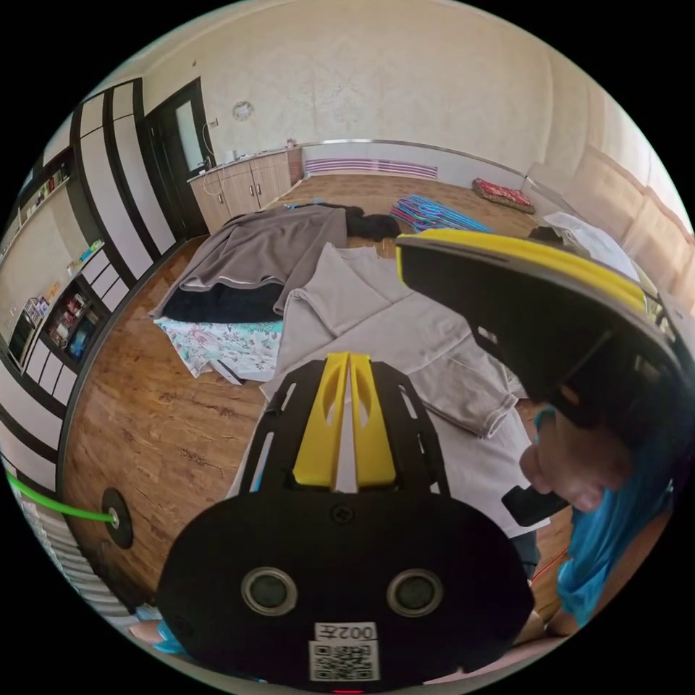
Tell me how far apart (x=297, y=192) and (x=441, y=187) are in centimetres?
142.2

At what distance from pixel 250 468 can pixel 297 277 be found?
540mm

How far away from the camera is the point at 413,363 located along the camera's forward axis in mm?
410

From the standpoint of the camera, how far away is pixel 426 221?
2.115 ft

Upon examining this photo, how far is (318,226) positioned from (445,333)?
0.66 meters

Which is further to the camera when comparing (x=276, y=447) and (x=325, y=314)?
(x=325, y=314)

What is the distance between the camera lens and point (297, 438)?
7.1 centimetres

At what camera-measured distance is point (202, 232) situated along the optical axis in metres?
2.52

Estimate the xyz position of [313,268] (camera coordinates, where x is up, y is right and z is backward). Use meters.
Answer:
(0.238, -0.106, -0.551)

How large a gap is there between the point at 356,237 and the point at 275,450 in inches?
33.44

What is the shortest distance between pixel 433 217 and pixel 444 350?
0.54 m

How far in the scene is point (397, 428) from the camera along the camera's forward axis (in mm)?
76

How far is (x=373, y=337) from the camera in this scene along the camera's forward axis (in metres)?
0.44

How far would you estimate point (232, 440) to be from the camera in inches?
35.96

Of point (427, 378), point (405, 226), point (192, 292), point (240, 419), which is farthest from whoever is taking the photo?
point (240, 419)

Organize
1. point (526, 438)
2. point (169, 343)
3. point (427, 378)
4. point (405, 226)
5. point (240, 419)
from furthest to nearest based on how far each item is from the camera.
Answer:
1. point (169, 343)
2. point (240, 419)
3. point (405, 226)
4. point (427, 378)
5. point (526, 438)

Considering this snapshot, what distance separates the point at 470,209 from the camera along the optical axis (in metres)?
1.16

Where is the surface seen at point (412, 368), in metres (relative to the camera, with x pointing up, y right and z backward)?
(-0.034, 0.124, -0.401)

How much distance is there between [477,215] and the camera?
1084 mm

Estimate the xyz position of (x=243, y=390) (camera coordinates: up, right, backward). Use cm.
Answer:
(-22.2, -62.2, -107.7)

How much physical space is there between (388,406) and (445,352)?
0.39m

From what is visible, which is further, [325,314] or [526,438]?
[325,314]
